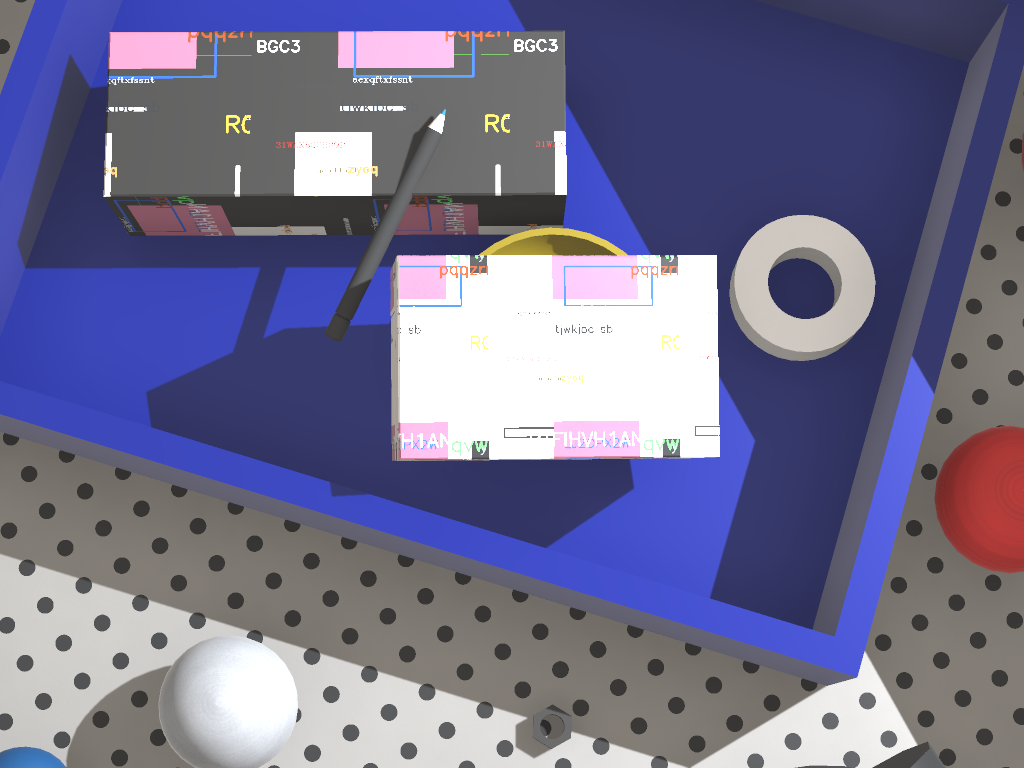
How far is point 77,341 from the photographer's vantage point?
89.0cm

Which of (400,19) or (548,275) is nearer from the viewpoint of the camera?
(548,275)

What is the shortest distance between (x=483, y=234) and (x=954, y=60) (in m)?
0.228

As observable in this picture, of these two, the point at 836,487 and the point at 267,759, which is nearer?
the point at 267,759

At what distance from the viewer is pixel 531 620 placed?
2.859 feet

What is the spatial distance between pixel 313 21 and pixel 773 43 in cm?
20.8

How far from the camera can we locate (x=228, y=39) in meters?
0.851

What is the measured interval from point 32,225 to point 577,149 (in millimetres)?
242

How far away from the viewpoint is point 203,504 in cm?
88.0

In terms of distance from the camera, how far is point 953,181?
2.791 feet

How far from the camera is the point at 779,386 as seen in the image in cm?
88.8

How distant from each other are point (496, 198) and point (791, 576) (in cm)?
20.6

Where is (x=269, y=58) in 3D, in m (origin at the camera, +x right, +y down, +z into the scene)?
(-0.101, -0.136, 0.849)

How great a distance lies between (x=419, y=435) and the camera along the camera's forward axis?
0.781 meters

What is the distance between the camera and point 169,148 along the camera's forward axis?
841 mm

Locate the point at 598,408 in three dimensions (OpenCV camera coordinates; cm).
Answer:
(3.4, 1.0, 78.9)

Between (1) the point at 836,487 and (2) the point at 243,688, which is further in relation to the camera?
(1) the point at 836,487
